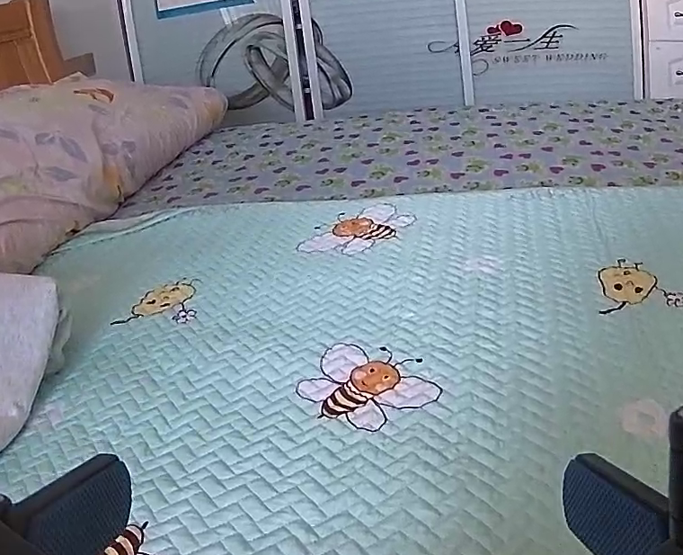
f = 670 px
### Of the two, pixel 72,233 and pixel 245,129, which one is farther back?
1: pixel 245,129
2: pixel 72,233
1

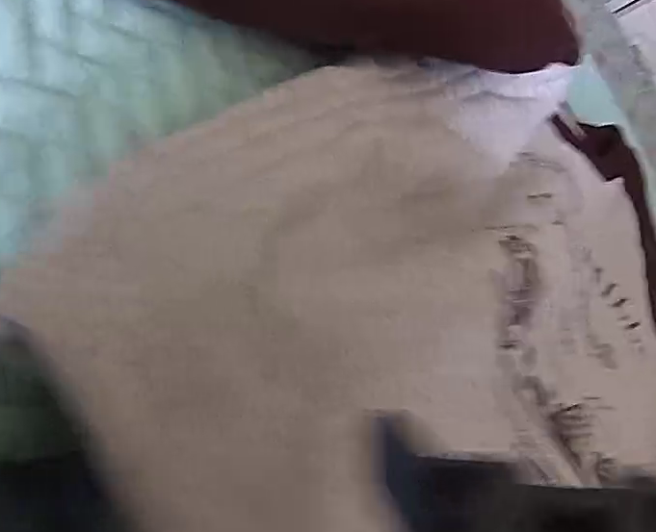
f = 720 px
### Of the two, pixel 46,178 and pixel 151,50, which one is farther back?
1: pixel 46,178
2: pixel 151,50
2

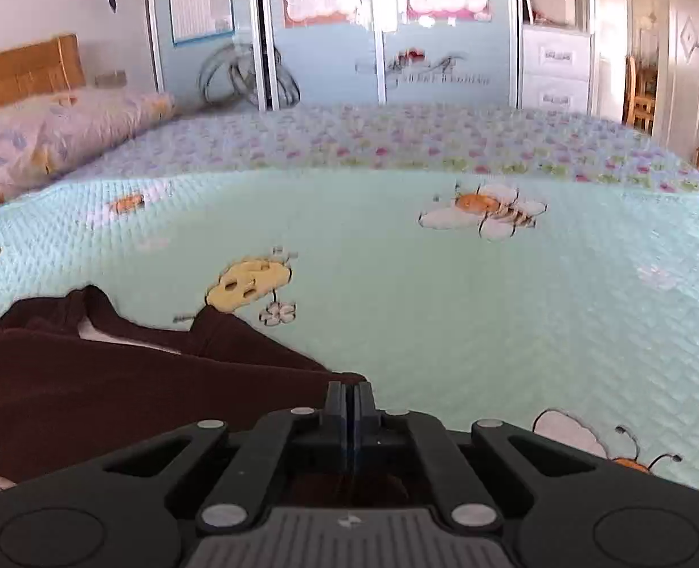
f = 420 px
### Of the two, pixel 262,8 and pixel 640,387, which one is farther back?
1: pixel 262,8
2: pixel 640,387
1

